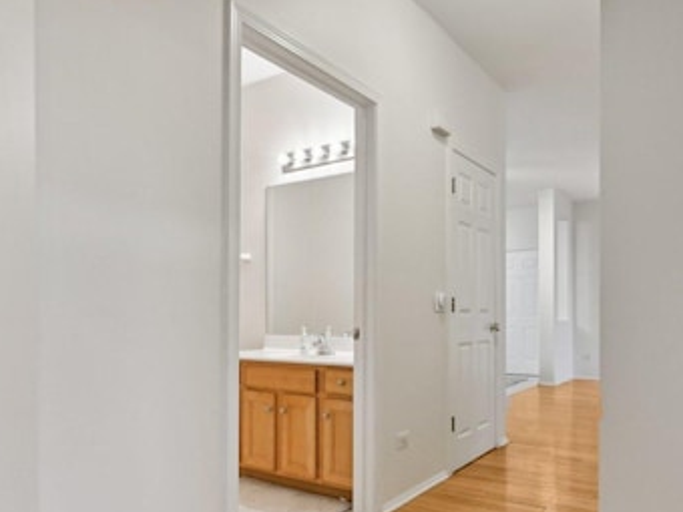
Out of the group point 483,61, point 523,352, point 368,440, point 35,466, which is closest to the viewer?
point 35,466

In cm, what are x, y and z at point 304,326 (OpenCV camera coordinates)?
(-25, 50, 379)

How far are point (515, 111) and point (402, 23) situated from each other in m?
2.13

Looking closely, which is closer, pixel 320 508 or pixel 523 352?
pixel 320 508

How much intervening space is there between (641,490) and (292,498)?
6.02 feet

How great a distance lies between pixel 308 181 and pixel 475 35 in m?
1.41

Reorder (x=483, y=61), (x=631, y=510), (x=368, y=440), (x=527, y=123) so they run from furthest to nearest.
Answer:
(x=527, y=123), (x=483, y=61), (x=368, y=440), (x=631, y=510)

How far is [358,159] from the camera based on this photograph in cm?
273

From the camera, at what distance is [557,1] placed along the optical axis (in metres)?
3.14

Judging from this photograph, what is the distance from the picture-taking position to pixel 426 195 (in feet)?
10.3

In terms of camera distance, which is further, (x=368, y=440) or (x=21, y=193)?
(x=368, y=440)

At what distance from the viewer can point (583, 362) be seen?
26.1ft

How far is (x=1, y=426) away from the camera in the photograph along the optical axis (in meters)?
0.90

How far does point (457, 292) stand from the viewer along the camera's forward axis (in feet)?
11.1

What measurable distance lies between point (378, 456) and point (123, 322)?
4.90 feet

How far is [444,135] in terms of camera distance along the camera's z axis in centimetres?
337

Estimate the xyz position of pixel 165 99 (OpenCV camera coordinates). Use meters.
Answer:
(-0.54, -0.47, 1.77)

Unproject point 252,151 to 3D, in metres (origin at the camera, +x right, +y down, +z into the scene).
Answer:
(-0.64, -0.73, 4.09)

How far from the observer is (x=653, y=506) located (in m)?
1.69

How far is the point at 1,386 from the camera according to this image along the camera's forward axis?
0.91 meters

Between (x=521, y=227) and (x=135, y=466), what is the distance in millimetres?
7499

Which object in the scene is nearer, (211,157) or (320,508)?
(211,157)

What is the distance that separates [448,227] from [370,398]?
4.10 feet
